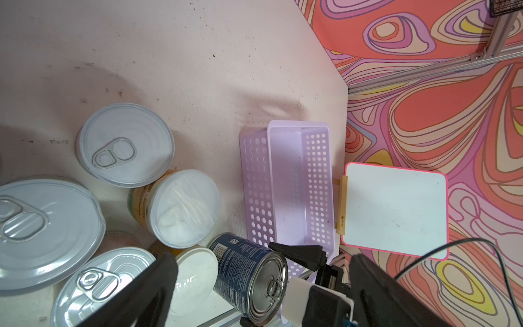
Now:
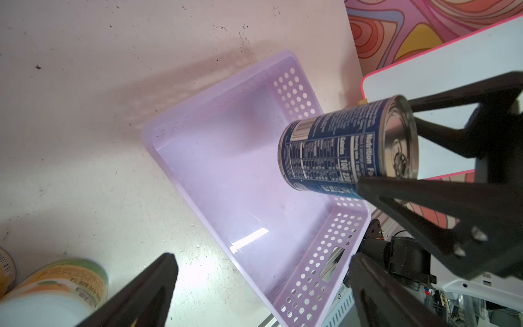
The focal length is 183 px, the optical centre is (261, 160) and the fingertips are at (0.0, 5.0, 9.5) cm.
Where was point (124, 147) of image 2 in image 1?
[227, 123]
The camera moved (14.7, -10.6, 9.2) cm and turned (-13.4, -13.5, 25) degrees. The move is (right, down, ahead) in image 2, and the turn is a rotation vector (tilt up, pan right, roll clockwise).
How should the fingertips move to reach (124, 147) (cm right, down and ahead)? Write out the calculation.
Same point in image 1: (227, 123)
Lens distortion: small
With the camera's turn undone = (227, 123) rotated by (13.4, 13.5, -25) degrees = (246, 88)
Parallax in x = 246 − 124 = 122 px
Pixels from centre = 246 − 261 = -15 px
Depth = (focal length × move right − pixels from centre × move ahead) ÷ parallax = (183 × 14.7 − (-15) × 9.2) ÷ 122 = (2690.1 − (-138)) ÷ 122 = 2828.1 ÷ 122 = 23.2 cm
Right of the camera = (x − centre x) × depth ÷ focal length = (124 − 261) × 23.2 ÷ 183 = -17.4 cm
Down from the camera = (y − centre y) × depth ÷ focal length = (147 − 160) × 23.2 ÷ 183 = -1.6 cm
Offset = (right, down, depth) − fingertips = (-17.4, -1.6, 23.2) − (0.0, 5.0, 9.5) = (-17.4, -6.6, 13.7) cm
Between the fingers? no
